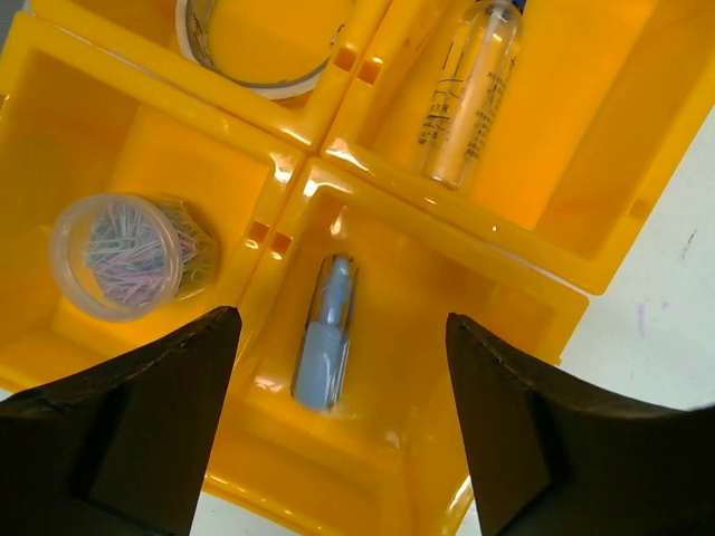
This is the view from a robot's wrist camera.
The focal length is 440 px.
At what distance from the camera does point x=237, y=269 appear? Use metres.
approx. 0.169 m
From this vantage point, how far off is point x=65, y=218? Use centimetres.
approx. 19.6 cm
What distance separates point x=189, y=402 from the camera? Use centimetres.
approx. 11.0 cm
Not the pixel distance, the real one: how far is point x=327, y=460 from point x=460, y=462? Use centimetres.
approx. 10.1 cm
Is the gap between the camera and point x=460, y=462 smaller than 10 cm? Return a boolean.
false
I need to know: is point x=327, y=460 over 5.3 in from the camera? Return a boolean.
true
